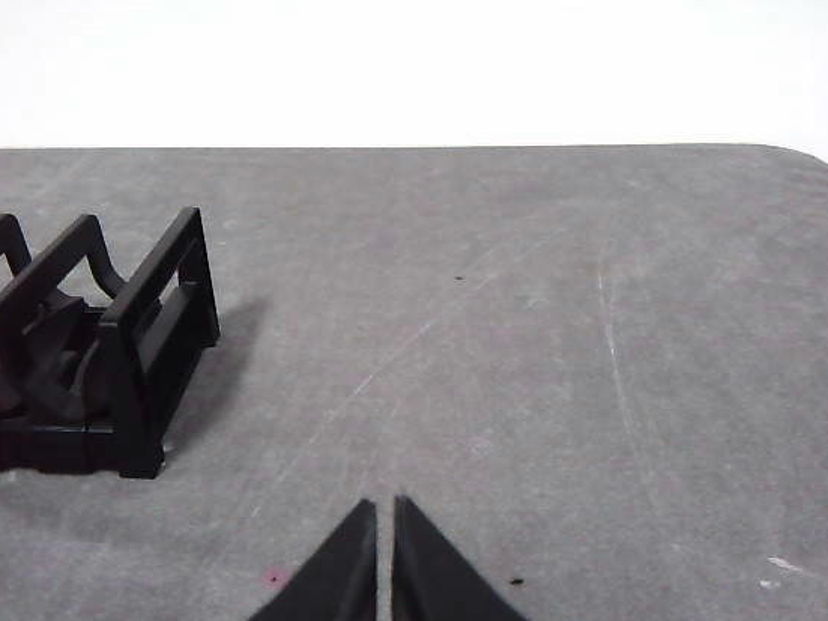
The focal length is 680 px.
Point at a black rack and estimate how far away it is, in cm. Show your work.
Position in the image: (41, 379)
Opposite edges: (54, 241), (54, 471)
Size in the image = 471 − 241 = 230 px
True size ≈ 10.4 cm
Distance from the camera = focal length × true size ÷ size in the image = 680 × 10.4 ÷ 230 = 30.7 cm
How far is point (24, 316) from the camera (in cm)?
28.2
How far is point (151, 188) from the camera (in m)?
0.58
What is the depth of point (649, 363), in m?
0.37
